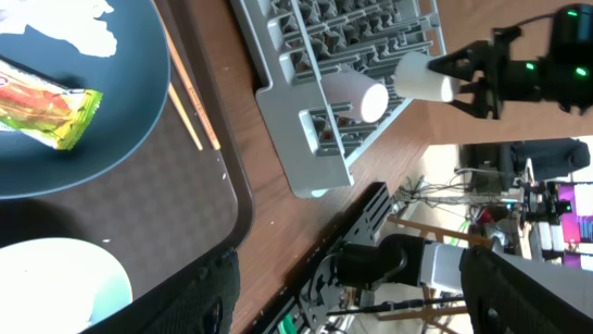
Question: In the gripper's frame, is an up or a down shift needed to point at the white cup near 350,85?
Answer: down

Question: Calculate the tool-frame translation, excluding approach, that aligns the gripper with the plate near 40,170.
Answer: 0.219 meters left, 0.057 meters down

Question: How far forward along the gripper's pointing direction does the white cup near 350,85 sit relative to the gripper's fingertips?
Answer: roughly 0.403 meters

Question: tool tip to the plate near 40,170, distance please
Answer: roughly 0.267 meters

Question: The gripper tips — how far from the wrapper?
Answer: roughly 0.279 meters

